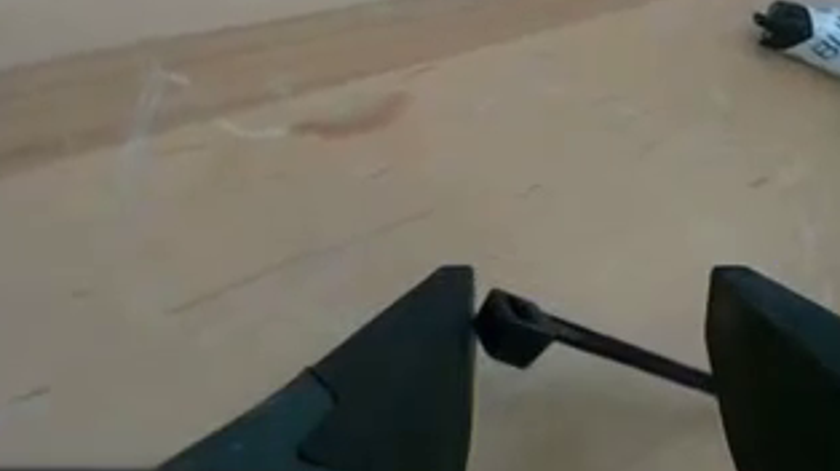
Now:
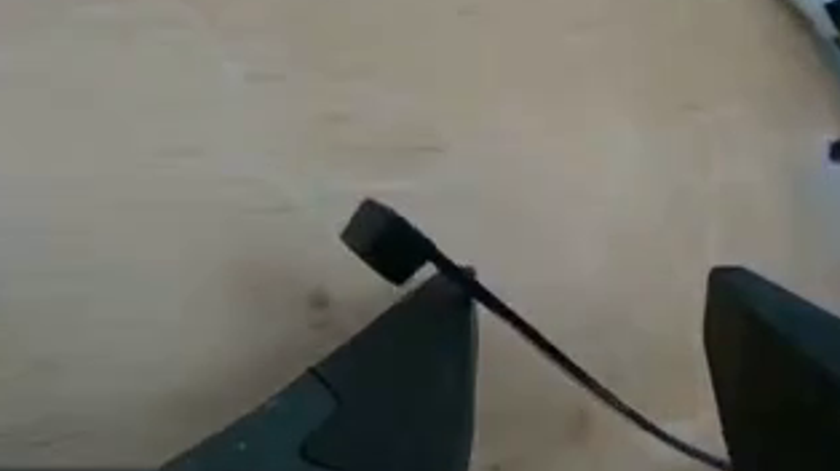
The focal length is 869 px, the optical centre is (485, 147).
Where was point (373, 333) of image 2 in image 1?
on the gripper
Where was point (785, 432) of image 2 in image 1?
on the gripper
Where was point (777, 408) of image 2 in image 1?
on the gripper
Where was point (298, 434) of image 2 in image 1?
on the gripper
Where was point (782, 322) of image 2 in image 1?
on the gripper
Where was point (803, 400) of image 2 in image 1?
on the gripper
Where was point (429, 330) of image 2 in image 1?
on the gripper
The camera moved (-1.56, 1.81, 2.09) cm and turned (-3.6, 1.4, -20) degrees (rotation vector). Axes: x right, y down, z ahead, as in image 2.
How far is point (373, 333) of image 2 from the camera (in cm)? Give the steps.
In image 1: it moves with the camera, so can't triangulate
Depth ≈ 8.5 cm
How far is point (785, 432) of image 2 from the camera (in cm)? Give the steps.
In image 1: it moves with the camera, so can't triangulate
Depth ≈ 8.2 cm
